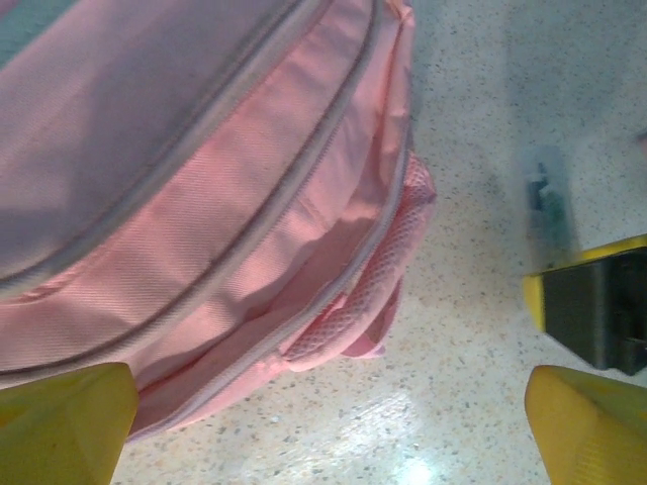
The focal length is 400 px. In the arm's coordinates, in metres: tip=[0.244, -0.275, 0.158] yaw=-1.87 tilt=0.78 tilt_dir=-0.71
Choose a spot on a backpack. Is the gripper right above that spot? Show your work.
Backpack: pixel (202, 192)
Where the gripper would land: (263, 365)
Gap right in the image ≈ -0.031 m
Gap up in the image ≈ 0.059 m
Image right, in the arm's axes = (cos(yaw), sin(yaw)) = (cos(-1.87), sin(-1.87)) = (-0.295, -0.956)
Image up, in the arm's axes = (-sin(yaw), cos(yaw)) = (0.956, -0.295)
Move = gap right × image right + gap up × image up = -0.031 × (-0.295, -0.956) + 0.059 × (0.956, -0.295) = (0.066, 0.012) m
Goal = tip + move = (0.244, -0.275) + (0.066, 0.012) = (0.310, -0.263) m
Length of the move = √(0.066² + 0.012²) = 0.067 m
Lined up (within 0.02 m)? 0.067 ≥ 0.02, so no
